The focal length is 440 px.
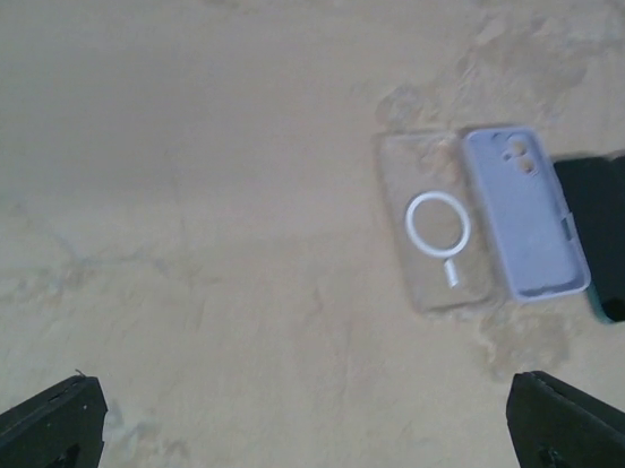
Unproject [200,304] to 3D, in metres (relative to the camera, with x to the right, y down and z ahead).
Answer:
(-0.076, 0.048, 0.300)

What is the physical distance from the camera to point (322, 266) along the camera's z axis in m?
0.33

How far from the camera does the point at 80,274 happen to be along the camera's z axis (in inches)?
11.36

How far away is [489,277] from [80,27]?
38.3cm

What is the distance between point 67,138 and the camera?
0.32 m

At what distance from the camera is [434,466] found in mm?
299

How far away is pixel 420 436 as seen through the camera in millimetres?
304

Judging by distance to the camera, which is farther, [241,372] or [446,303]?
[446,303]

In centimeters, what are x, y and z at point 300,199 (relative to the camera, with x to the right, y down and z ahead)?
(-0.9, -2.6, 34.2)

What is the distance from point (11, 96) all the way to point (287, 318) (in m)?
0.26

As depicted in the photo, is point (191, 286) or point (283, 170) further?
point (283, 170)

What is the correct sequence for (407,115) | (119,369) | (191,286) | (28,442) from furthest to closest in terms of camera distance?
(407,115), (191,286), (119,369), (28,442)

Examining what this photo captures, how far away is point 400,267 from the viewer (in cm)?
34.2

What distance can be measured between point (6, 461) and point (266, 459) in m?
0.24

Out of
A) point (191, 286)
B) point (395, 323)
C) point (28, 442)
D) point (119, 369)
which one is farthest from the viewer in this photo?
point (395, 323)

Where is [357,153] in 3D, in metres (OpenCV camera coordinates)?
(0.037, -0.066, 0.367)

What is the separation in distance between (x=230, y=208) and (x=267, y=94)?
4.20 inches

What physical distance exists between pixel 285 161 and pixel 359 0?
0.19 metres

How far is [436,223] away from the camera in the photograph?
362mm

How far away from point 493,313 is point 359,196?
0.456 ft

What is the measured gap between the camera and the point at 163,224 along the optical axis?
312mm

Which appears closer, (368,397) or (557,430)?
(557,430)

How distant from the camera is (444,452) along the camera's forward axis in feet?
1.00
